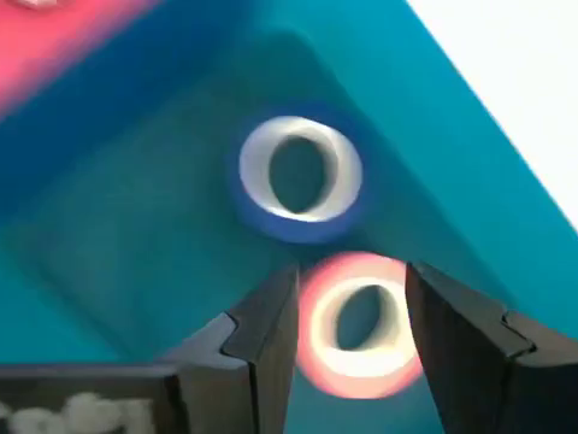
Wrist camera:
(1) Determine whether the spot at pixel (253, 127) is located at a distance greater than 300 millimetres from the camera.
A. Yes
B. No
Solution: B. No
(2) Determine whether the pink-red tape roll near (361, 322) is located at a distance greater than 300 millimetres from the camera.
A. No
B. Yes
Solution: A. No
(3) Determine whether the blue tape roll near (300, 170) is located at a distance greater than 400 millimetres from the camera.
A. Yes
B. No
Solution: B. No
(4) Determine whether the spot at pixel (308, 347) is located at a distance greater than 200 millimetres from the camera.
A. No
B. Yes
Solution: A. No
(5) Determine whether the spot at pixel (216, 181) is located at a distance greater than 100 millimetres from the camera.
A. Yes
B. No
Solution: A. Yes
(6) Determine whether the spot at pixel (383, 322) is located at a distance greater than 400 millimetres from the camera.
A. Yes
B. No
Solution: B. No
